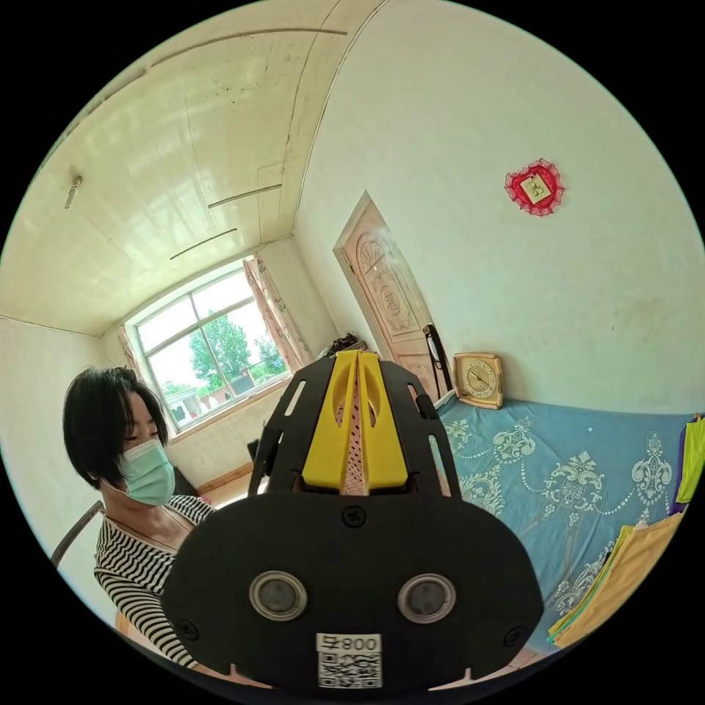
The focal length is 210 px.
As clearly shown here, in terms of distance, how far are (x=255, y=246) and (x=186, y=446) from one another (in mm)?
3425

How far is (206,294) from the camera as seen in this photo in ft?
9.46

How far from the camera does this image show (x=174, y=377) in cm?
265.4

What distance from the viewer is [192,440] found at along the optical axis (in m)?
2.48

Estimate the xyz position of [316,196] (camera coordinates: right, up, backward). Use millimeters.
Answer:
(-432, 1895, -1947)

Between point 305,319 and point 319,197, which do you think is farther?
point 305,319

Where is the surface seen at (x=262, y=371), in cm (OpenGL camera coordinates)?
(-146.0, -19.8, -310.0)

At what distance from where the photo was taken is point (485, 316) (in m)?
1.05

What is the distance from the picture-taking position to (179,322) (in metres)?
2.73

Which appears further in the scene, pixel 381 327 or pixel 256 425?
pixel 256 425

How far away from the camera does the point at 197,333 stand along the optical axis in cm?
282.9

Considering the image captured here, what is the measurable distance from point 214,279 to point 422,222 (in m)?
3.39

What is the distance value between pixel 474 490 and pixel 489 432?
0.39 metres

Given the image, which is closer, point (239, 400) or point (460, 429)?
point (460, 429)

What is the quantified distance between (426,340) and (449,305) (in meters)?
0.41

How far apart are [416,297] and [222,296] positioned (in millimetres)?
3113

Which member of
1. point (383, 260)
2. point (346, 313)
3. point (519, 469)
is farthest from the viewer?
point (346, 313)

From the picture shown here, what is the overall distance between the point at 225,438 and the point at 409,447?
3517mm

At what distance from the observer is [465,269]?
1.02 meters

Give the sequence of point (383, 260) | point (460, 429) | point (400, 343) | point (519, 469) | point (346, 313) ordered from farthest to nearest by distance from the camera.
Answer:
point (346, 313), point (400, 343), point (383, 260), point (460, 429), point (519, 469)

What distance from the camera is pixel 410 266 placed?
1393mm

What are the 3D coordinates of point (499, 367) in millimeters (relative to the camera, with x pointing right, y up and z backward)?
(857, -52, -1037)

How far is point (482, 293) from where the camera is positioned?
991 mm
